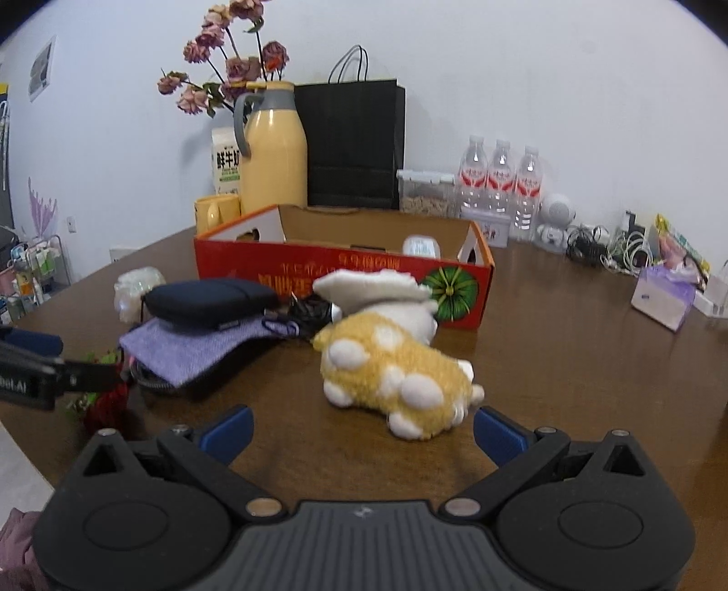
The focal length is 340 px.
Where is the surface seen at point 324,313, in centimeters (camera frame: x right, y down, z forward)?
(-3.8, -1.4, 31.3)

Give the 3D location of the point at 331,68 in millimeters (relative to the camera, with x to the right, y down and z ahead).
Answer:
(-81, -636, 647)

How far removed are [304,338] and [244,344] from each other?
0.055 m

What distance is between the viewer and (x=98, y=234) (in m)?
1.127

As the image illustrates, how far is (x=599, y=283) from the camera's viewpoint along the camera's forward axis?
0.503 meters

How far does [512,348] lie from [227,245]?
1.027ft

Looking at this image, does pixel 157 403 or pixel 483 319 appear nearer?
pixel 157 403

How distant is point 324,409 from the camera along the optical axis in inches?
9.09

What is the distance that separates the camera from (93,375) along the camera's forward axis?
0.152 meters

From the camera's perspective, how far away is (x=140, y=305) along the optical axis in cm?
29.2

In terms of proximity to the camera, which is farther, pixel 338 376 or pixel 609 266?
pixel 609 266

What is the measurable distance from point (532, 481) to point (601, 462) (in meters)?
0.020

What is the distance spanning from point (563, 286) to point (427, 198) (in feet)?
1.029

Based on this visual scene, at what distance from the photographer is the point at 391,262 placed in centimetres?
31.0

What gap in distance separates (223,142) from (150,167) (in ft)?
1.730

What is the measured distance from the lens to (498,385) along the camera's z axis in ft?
0.849

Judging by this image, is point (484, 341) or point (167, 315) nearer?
point (167, 315)

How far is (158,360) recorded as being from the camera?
0.214 m

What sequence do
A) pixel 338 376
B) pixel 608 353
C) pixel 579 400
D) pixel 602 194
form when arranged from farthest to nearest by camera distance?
1. pixel 602 194
2. pixel 608 353
3. pixel 579 400
4. pixel 338 376

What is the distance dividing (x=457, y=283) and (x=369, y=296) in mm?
97

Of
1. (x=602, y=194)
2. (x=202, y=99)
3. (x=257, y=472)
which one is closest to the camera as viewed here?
(x=257, y=472)

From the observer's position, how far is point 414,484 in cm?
17.9

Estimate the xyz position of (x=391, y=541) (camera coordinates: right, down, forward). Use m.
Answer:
(0.004, 0.035, 0.047)
